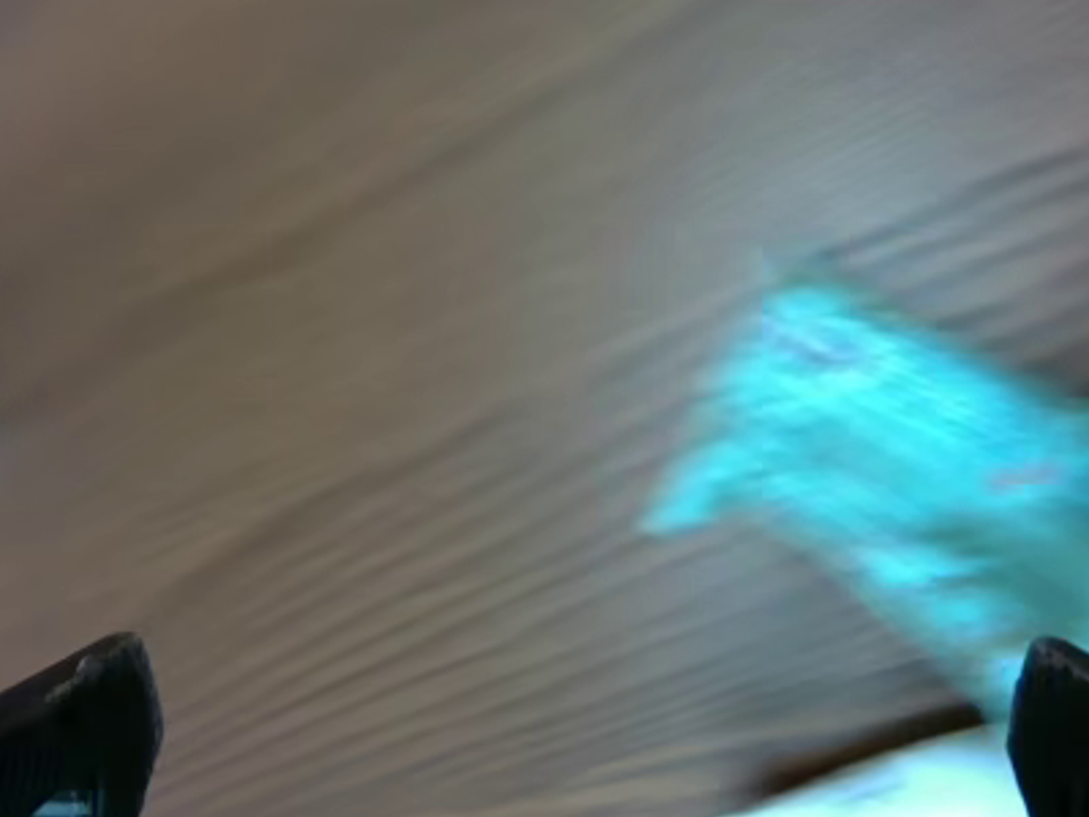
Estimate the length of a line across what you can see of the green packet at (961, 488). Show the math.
Real size ≈ 7.5 cm
Edge pixels: (898, 629), (1012, 375)
Apparent size = √((1012 - 898)² + (629 - 375)²) = 278 px
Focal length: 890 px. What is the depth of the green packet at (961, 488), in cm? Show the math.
Depth = focal length · real size / apparent size = 890 · 7.5 / 278 = 24.0 cm
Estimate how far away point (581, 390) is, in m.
0.28
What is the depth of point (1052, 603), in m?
0.23
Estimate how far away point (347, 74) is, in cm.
30.9
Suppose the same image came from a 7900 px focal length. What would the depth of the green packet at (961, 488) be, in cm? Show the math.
Depth = focal length · real size / apparent size = 7900 · 7.5 / 278 = 213.1 cm
